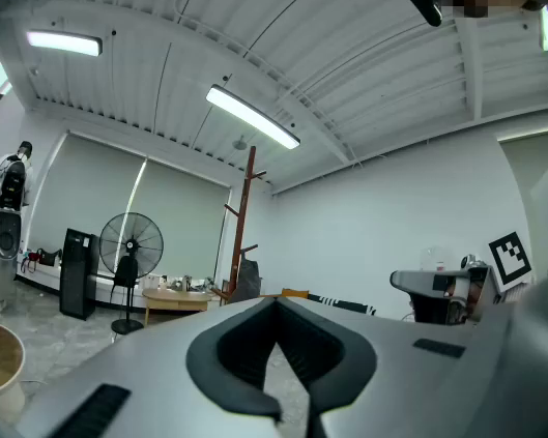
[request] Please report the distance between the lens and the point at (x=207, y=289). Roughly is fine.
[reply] 249cm
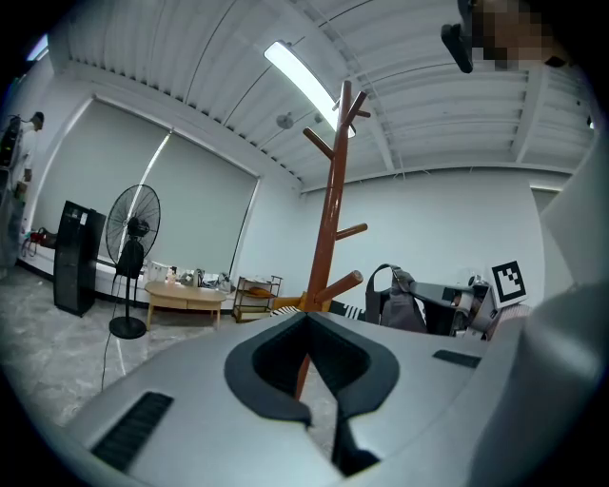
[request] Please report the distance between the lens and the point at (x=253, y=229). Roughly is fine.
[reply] 244cm
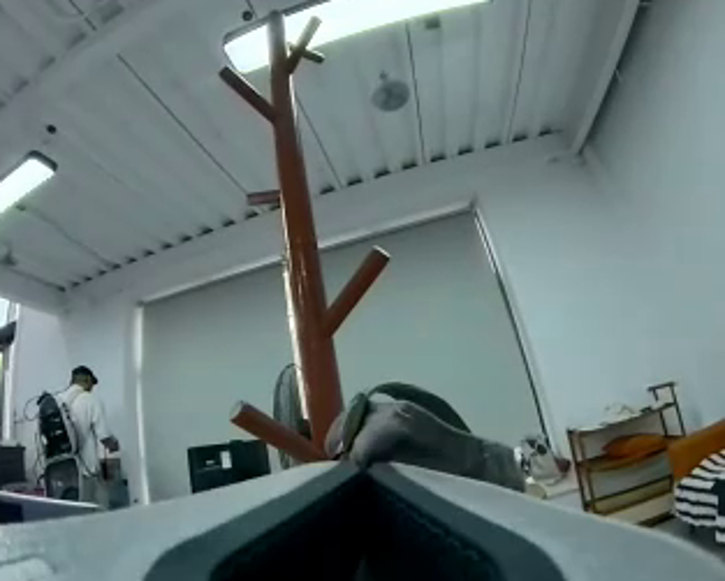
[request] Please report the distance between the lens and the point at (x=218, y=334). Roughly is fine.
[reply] 304cm
